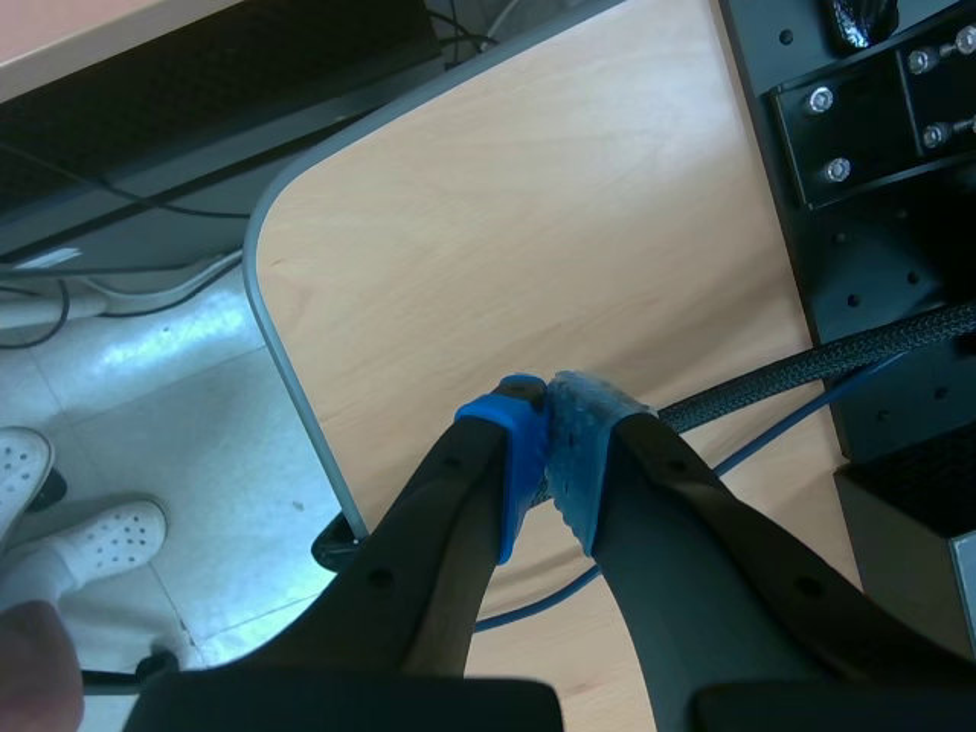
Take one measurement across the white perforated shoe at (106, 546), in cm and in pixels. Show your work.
Actual size ≈ 9.8 cm
Opposite edges: (95, 517), (117, 574)
Apparent size = sqrt((117 - 95)^2 + (574 - 517)^2) = 61 px
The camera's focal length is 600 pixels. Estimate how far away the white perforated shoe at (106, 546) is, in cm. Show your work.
Distance from the camera = focal length * actual size / apparent size = 600 * 9.8 / 61 = 96.4 cm
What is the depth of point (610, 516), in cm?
10.5
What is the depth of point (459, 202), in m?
0.26
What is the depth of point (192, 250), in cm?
77.2
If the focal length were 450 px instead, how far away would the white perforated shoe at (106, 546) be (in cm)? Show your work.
Distance from the camera = focal length * actual size / apparent size = 450 * 9.8 / 61 = 72.3 cm
